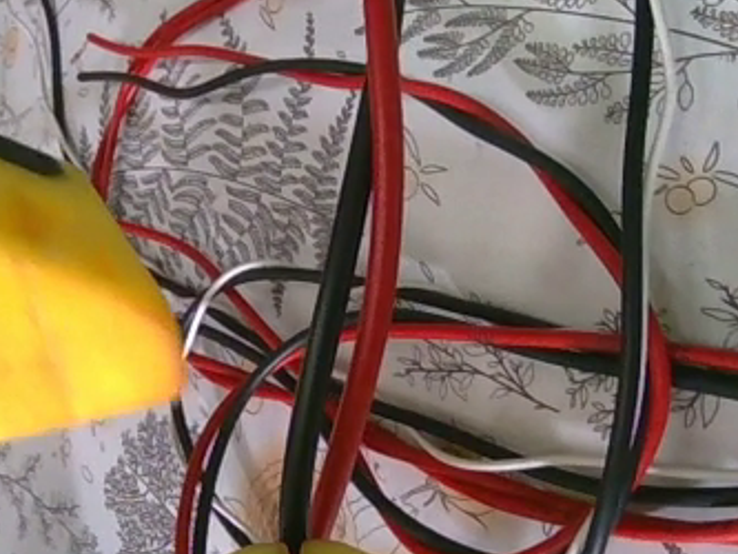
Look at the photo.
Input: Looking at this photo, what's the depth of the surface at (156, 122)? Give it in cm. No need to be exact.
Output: 27
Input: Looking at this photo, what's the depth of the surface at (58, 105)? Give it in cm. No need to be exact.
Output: 31
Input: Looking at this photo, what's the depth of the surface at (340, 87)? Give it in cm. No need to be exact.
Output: 21
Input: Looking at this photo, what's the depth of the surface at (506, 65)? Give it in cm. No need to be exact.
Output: 18
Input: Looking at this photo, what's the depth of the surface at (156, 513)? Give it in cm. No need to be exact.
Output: 26
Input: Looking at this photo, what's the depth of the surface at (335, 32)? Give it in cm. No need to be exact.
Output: 22
